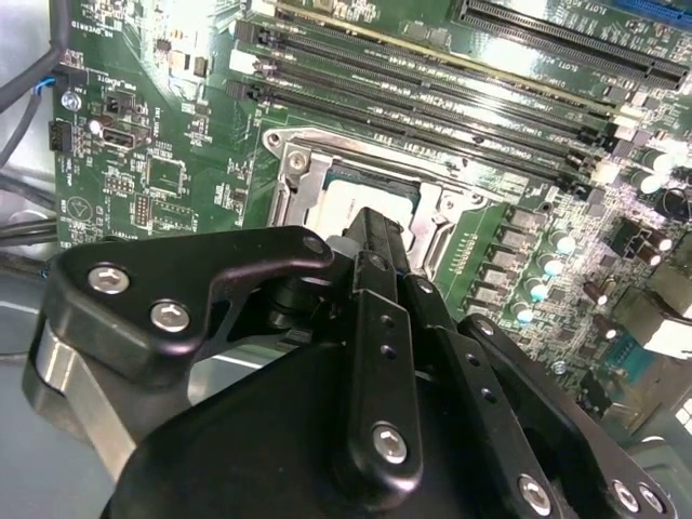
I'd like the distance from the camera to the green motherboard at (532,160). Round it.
Around 0.19 m

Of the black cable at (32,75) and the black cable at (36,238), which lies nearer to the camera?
The black cable at (32,75)

